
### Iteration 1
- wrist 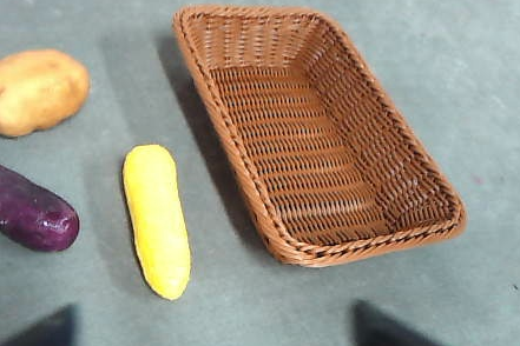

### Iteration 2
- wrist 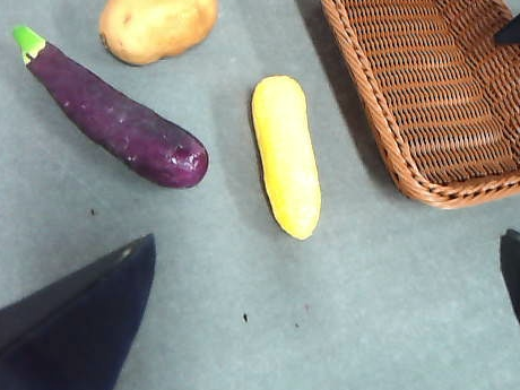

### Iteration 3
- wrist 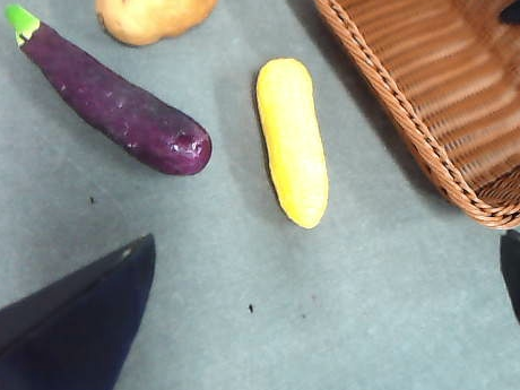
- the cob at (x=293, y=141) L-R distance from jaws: left: 2.5 cm
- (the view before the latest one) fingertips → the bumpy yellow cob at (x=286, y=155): 24.5 cm
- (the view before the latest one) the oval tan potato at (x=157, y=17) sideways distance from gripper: left: 12.9 cm
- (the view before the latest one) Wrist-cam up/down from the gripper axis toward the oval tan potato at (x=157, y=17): up
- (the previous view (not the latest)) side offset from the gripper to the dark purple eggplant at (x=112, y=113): left: 14.8 cm
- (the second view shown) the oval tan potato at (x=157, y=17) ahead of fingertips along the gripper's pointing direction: 28.1 cm
